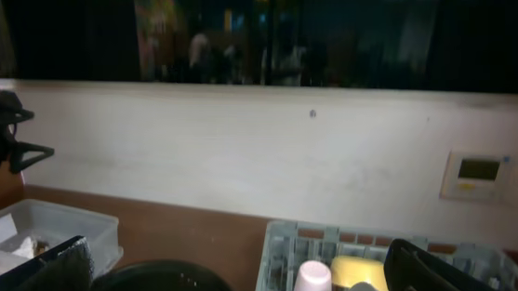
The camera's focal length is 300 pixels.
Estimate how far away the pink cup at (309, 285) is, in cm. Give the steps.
True size ≈ 6.5 cm
Endpoints: (295, 285), (331, 285)
Size in the image = 331 − 295 = 36 px
Depth = focal length × true size / size in the image = 300 × 6.5 / 36 = 54.2 cm
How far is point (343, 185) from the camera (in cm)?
84.0
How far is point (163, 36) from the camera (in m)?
0.868
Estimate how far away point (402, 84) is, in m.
0.755
